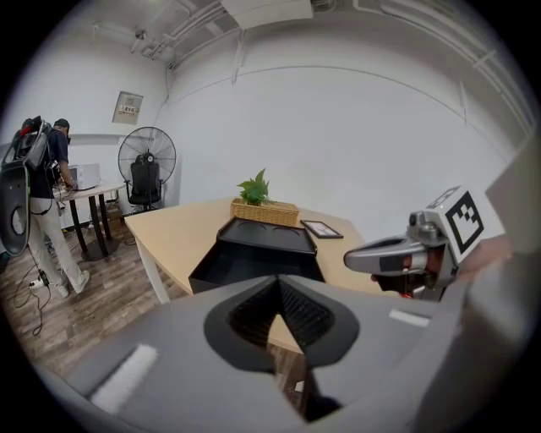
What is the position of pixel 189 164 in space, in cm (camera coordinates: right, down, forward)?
(-113.4, -69.8, 151.3)

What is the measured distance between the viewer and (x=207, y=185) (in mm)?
1461

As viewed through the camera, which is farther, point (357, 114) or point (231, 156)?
point (231, 156)

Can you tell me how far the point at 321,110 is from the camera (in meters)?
0.856

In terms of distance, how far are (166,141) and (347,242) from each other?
9.263 feet

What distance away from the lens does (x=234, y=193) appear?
4.385ft

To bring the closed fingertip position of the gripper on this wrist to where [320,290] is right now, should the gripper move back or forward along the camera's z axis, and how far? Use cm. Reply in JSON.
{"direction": "back", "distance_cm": 4.2}

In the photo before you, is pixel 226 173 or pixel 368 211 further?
pixel 226 173

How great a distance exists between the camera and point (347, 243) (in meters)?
0.527

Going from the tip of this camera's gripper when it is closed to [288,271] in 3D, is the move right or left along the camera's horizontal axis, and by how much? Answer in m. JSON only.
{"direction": "right", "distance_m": 0.033}

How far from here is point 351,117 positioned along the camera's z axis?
79.0 cm

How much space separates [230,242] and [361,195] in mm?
1049

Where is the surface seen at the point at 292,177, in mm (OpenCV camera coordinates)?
(183, -330, 1075)

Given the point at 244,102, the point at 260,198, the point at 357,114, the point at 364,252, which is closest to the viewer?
the point at 364,252

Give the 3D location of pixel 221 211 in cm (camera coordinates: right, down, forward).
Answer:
(-27.0, -1.7, 65.9)

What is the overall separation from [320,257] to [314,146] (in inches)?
36.29

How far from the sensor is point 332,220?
887 millimetres

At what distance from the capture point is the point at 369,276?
317 millimetres

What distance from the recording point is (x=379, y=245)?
0.159m

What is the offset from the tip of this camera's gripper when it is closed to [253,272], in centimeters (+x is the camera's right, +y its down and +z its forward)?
(-5.2, 8.1, 16.9)

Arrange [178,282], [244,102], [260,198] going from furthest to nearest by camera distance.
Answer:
1. [244,102]
2. [260,198]
3. [178,282]

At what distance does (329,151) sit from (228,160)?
1003mm

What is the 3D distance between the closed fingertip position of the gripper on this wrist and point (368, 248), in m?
0.143

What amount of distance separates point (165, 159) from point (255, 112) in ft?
5.972

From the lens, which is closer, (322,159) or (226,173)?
(322,159)

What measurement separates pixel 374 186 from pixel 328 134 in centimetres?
56.3

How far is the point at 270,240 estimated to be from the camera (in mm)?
316
